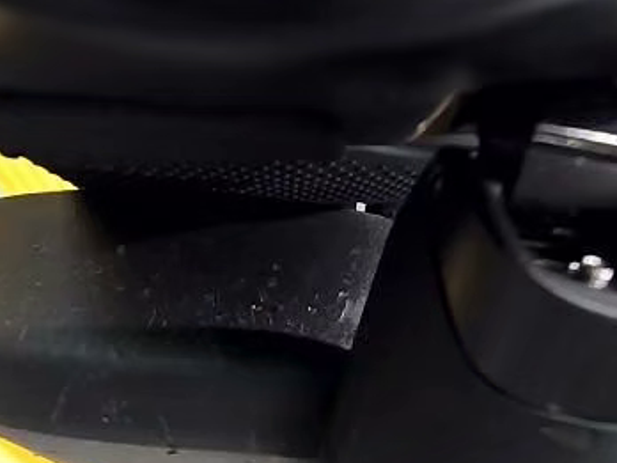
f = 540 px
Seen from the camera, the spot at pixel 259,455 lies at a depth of 8.4 cm.
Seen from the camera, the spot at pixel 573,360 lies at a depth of 5.5 cm.
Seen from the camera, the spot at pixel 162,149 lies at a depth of 6.2 cm.
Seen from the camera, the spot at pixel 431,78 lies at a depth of 5.5 cm.
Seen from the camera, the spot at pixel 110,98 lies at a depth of 5.8 cm.
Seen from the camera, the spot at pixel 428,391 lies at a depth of 6.4 cm.
